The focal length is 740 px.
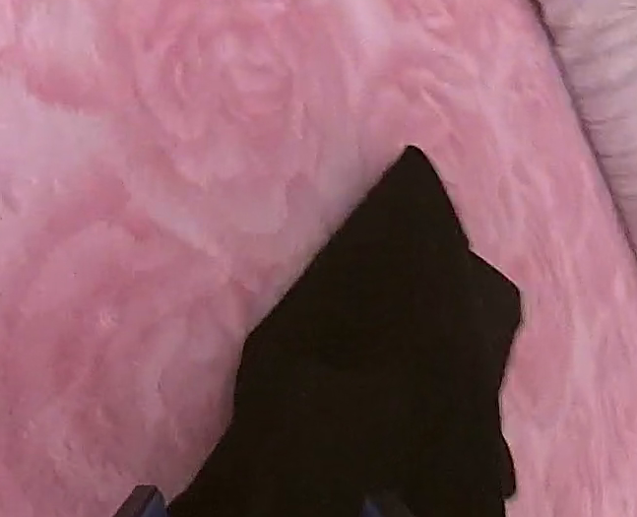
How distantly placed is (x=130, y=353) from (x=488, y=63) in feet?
0.973

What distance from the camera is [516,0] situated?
1.538ft

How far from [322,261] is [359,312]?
0.067 feet

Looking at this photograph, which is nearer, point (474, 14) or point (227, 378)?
point (227, 378)

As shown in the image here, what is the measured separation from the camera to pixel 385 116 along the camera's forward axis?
30.3 centimetres

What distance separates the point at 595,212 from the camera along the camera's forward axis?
50.0 centimetres

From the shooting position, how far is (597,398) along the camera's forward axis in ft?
1.447

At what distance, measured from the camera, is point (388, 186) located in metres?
0.275

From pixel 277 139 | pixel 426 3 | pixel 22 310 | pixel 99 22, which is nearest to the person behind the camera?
pixel 22 310

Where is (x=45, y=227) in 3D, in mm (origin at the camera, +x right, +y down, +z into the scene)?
(-64, -8, 168)

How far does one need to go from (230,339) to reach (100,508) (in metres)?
0.064

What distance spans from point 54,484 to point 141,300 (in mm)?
53

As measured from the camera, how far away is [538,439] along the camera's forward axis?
1.184ft

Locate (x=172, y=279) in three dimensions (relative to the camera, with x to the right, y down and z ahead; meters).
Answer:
(-0.039, 0.005, 0.197)

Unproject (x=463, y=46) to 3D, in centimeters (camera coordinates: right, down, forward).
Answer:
(7.8, -11.4, 38.4)

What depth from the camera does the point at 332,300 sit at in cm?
23.7

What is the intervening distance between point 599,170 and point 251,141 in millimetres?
377

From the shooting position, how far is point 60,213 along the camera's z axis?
0.566ft

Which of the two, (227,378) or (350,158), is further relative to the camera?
(350,158)

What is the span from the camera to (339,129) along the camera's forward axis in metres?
0.276

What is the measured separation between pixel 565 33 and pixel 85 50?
1.299 feet

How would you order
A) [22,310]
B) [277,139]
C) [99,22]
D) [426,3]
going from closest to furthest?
[22,310] < [99,22] < [277,139] < [426,3]
